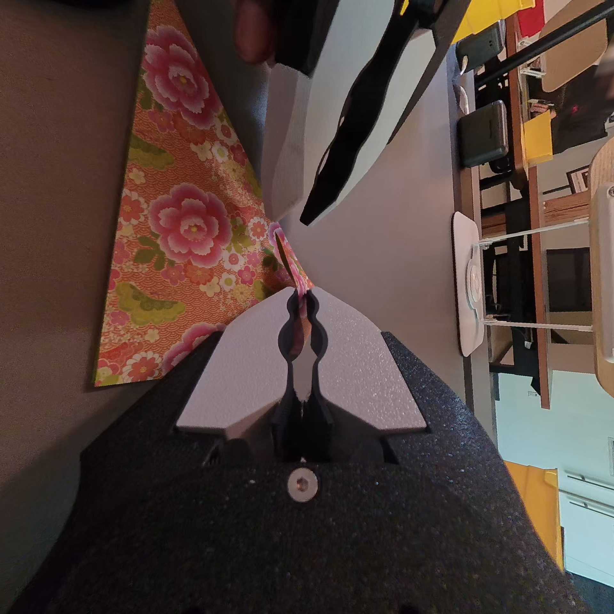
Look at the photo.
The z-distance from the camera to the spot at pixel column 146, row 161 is 10 cm.
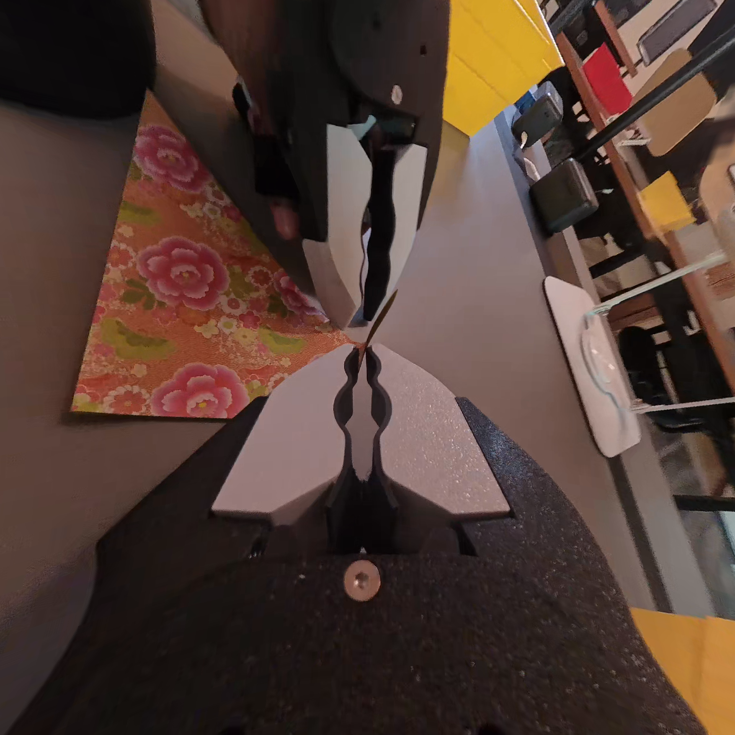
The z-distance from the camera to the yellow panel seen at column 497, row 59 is 29 cm.
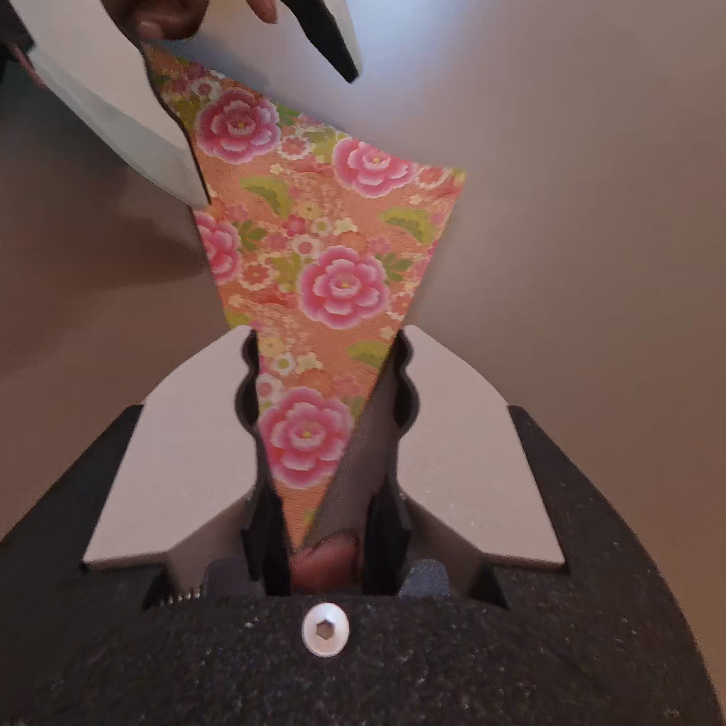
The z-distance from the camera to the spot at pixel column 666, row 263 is 17 cm.
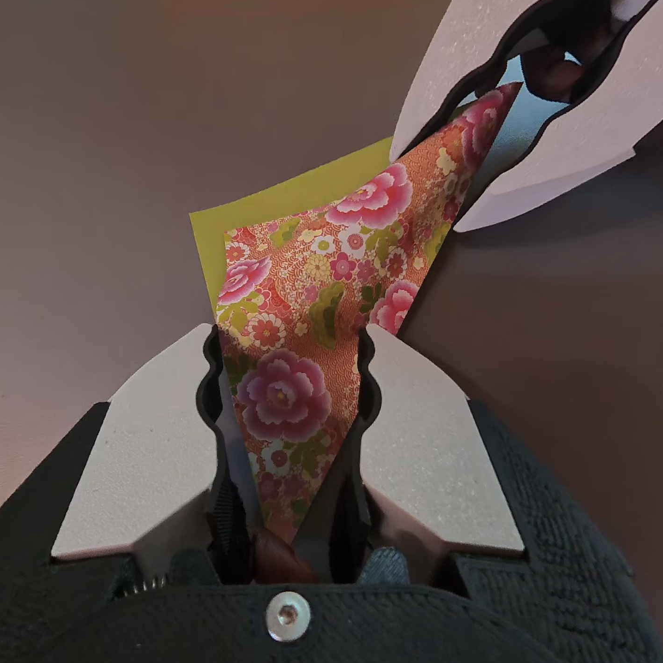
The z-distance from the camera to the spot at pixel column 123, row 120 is 19 cm.
